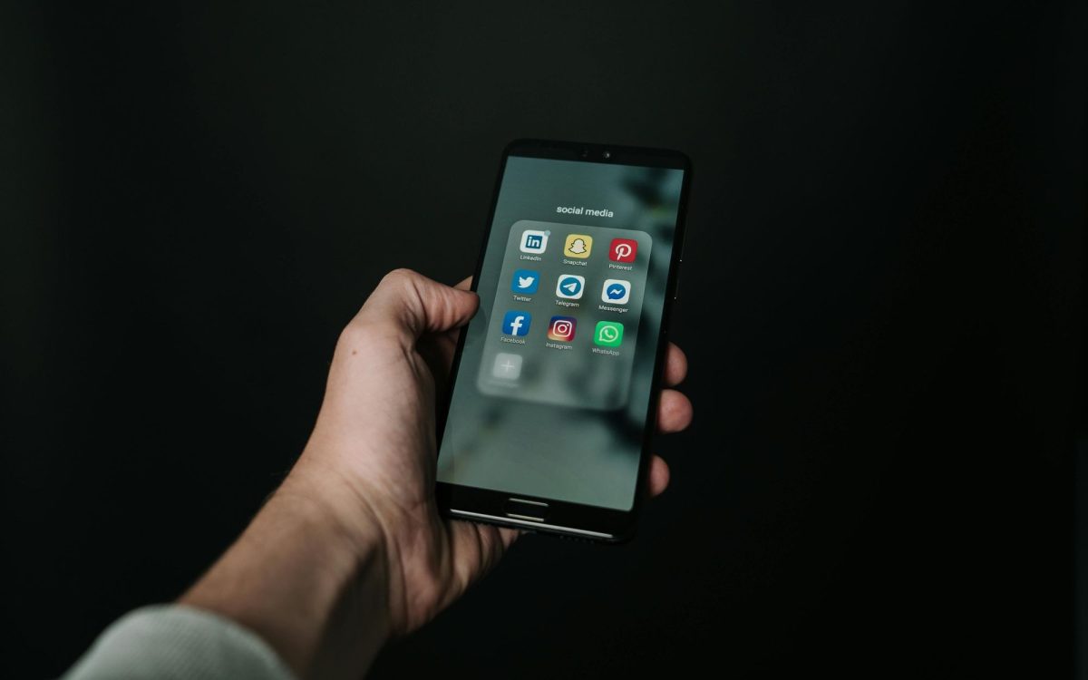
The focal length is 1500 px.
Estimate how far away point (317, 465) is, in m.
0.548
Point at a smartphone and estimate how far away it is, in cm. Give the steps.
Pixel: (564, 342)
Edges: (528, 528), (606, 146)
Apparent size = sqrt((606 - 528)**2 + (528 - 146)**2) = 390 px
Actual size ~ 15.2 cm
Depth = focal length * actual size / apparent size = 1500 * 15.2 / 390 = 58.5 cm
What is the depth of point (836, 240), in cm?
74.5
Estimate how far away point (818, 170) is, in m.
0.741
